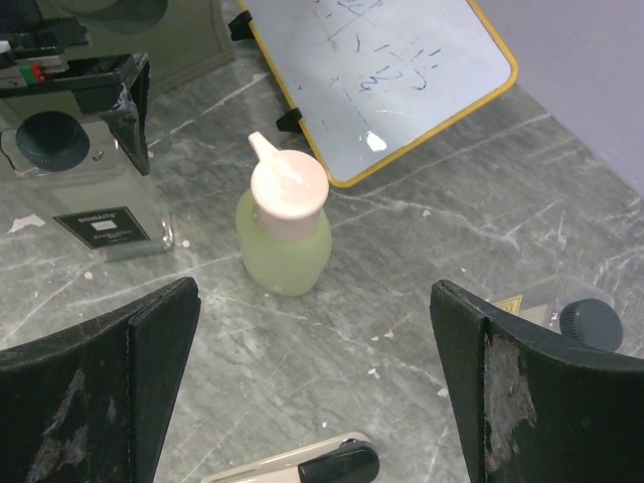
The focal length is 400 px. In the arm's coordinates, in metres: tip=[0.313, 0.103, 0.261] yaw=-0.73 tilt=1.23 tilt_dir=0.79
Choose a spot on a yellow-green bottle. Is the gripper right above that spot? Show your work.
Yellow-green bottle: pixel (280, 216)
Going straight down, the gripper lands at: (286, 343)
Gap right in the image ~ -0.015 m
Gap up in the image ~ 0.057 m
Image right, in the arm's axes = (cos(yaw), sin(yaw)) = (cos(-0.73), sin(-0.73)) = (0.745, -0.667)
Image up, in the arm's axes = (-sin(yaw), cos(yaw)) = (0.667, 0.745)
Move = gap right * image right + gap up * image up = -0.015 * (0.745, -0.667) + 0.057 * (0.667, 0.745) = (0.027, 0.052) m
Goal = tip + move = (0.313, 0.103) + (0.027, 0.052) = (0.340, 0.155) m
Length of the move = sqrt(0.027**2 + 0.052**2) = 0.059 m
Lined up (within 0.02 m)? 0.059 >= 0.02, so no
